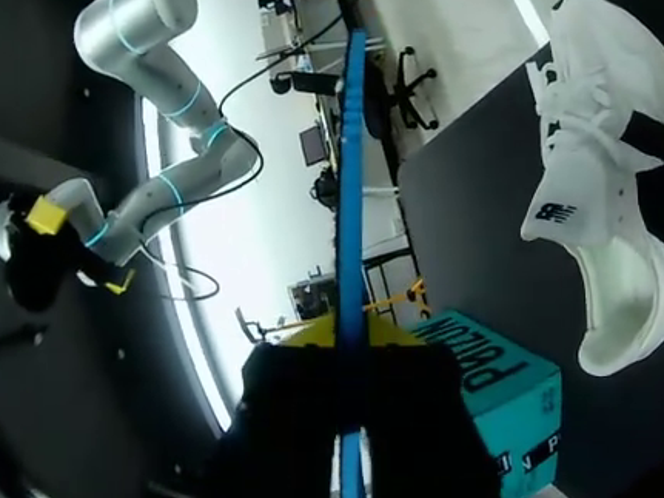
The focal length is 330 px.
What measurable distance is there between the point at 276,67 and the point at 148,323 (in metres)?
3.035

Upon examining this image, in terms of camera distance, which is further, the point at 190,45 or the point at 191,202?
the point at 190,45

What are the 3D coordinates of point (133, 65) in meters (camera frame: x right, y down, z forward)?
(-0.302, -0.255, 0.357)

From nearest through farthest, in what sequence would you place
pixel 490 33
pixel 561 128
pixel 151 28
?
pixel 561 128
pixel 151 28
pixel 490 33

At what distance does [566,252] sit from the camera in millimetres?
315

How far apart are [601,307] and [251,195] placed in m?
3.238

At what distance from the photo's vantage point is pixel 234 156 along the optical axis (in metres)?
0.586

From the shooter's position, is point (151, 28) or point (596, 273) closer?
point (596, 273)

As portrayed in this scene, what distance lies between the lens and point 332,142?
8.693 ft

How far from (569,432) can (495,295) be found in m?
0.290

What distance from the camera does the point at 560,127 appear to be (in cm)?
17.1

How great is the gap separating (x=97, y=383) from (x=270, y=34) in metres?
4.018

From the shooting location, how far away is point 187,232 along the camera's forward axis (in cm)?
321.2

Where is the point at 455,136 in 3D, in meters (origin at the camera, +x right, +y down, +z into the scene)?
(0.220, -0.195, 0.523)

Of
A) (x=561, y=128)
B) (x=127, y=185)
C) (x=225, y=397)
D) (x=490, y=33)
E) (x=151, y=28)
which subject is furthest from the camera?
(x=225, y=397)

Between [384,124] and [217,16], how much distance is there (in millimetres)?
2701

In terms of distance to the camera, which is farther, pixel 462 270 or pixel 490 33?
pixel 490 33

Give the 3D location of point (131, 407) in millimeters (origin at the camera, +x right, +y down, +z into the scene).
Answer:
(-2028, 1710, 2572)

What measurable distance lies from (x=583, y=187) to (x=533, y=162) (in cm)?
22.2

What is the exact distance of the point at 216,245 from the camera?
323.4 centimetres

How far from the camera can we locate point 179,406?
3.085m

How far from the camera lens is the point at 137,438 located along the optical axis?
2439 millimetres

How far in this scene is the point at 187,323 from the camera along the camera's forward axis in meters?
3.019
